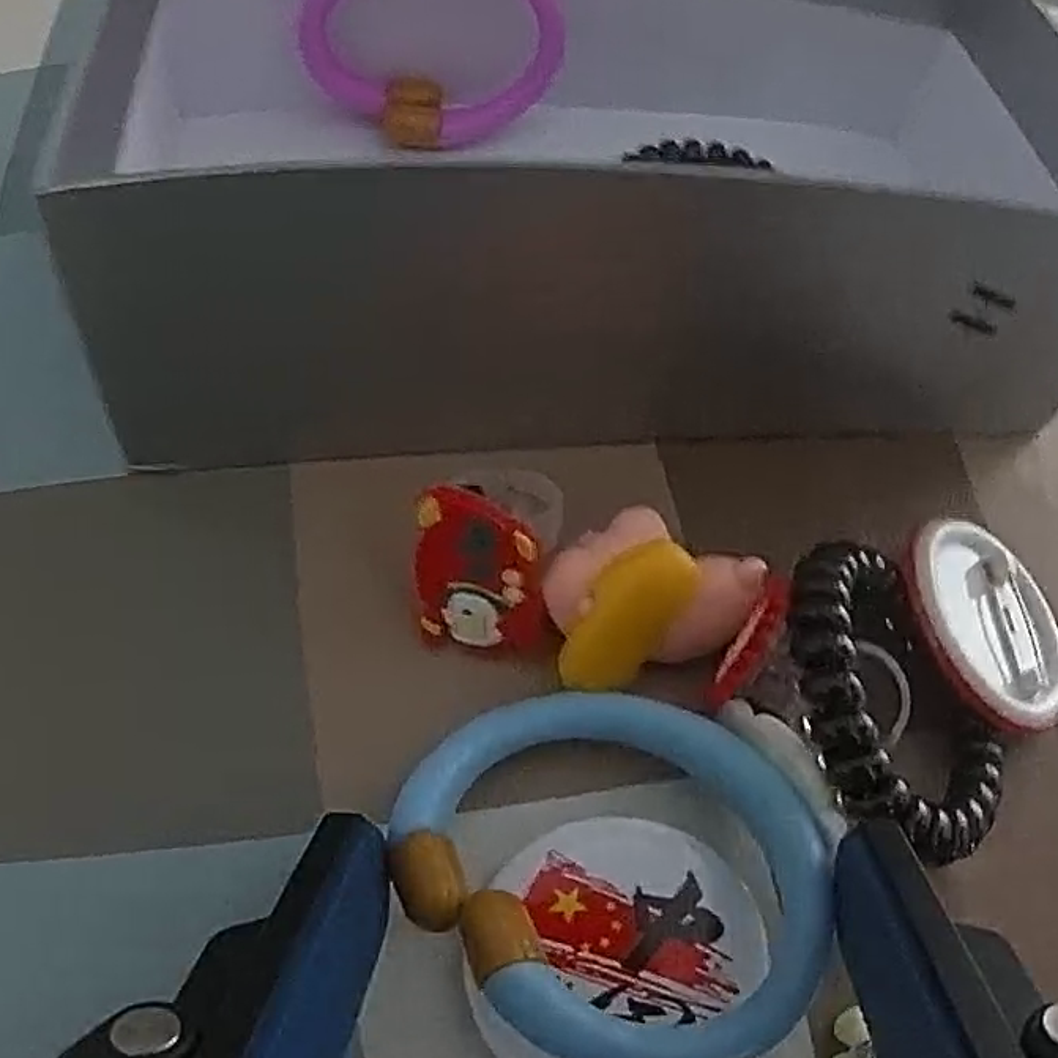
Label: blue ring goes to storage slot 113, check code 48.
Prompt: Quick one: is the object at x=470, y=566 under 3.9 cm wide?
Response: Yep

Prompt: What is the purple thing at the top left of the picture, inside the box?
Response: It is a purple ring-shaped band with a gold-coloured clasp.

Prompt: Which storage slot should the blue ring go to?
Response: The blue ring should go to storage slot 113.

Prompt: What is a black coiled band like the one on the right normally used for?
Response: It is normally used for tying up hair.

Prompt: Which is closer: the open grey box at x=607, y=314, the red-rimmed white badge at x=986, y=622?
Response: The open grey box

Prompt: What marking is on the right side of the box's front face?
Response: There are two short, dark, slanted strokes there.

